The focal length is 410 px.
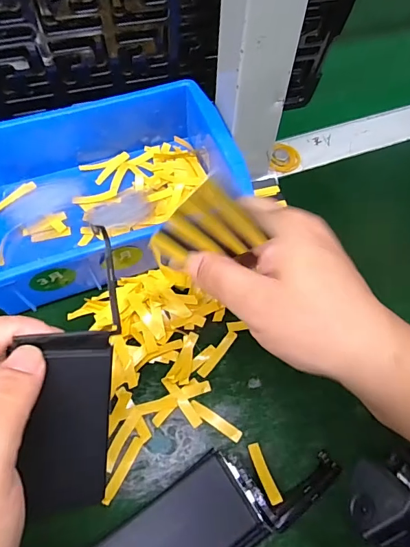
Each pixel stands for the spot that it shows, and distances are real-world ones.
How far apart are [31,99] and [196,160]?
13.7 cm

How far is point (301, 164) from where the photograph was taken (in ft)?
1.236

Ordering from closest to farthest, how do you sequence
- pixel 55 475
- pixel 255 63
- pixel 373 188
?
pixel 55 475
pixel 255 63
pixel 373 188

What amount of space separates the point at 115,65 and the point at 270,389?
269 mm

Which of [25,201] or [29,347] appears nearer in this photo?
[29,347]

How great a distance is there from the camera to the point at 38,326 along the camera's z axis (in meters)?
0.189

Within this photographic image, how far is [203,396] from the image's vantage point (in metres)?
0.281

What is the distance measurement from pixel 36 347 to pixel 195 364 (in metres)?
0.129

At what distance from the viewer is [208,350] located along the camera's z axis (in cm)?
29.6

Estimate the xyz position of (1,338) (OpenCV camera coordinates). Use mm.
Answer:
(-84, 26, 178)

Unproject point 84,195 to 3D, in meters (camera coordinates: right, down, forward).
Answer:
(-0.100, -0.066, 0.346)

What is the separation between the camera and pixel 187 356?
292mm

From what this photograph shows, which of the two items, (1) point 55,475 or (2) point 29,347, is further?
(1) point 55,475

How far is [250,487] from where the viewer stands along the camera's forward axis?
0.240 m

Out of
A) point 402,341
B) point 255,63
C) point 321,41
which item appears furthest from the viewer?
point 321,41

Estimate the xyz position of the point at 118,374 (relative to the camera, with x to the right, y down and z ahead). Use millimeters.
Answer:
(-57, 67, 283)

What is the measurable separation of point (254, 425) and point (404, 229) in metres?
0.214

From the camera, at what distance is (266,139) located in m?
0.327

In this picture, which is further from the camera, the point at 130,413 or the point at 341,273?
the point at 130,413

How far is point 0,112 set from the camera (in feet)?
1.050

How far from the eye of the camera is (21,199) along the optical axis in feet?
1.125

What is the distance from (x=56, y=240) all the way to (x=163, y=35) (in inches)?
6.93

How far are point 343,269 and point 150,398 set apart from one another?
161 millimetres
